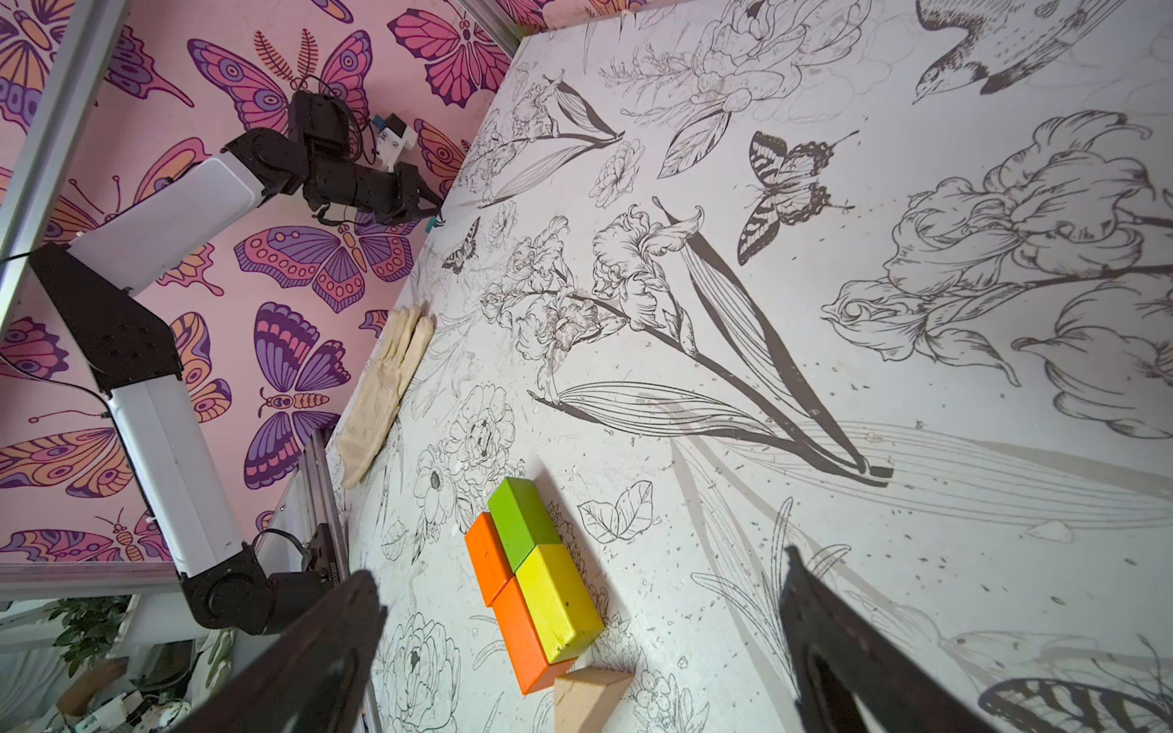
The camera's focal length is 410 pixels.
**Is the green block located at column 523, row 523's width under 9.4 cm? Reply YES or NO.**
YES.

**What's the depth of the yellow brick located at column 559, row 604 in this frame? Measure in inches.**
The camera is 10.4 in from the yellow brick located at column 559, row 604.

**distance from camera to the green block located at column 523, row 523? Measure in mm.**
306 mm from the camera.

